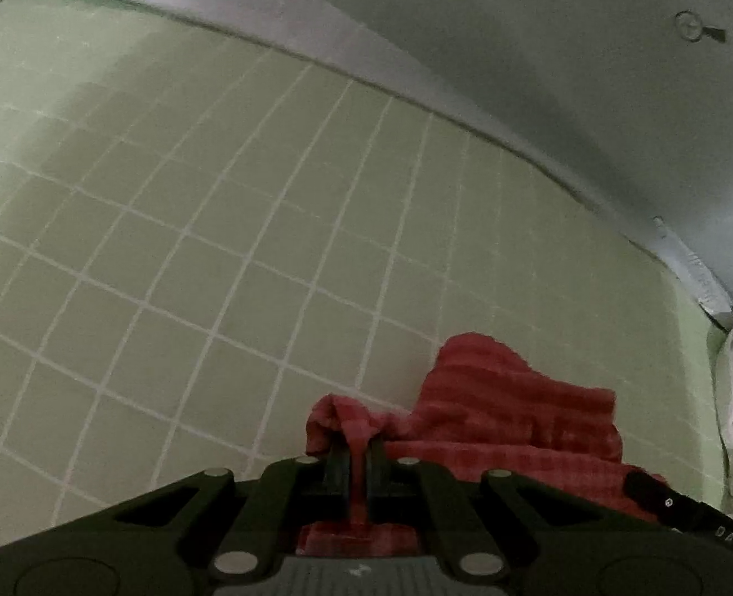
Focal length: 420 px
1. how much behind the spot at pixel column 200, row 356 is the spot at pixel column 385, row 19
The spot at pixel column 385, row 19 is 0.118 metres farther back.
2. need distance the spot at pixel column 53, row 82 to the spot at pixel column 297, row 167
About 0.202 metres apart.
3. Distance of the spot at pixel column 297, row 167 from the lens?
Somewhere near 0.244 metres.
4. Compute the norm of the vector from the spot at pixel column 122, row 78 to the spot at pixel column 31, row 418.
Roughly 0.234 metres.
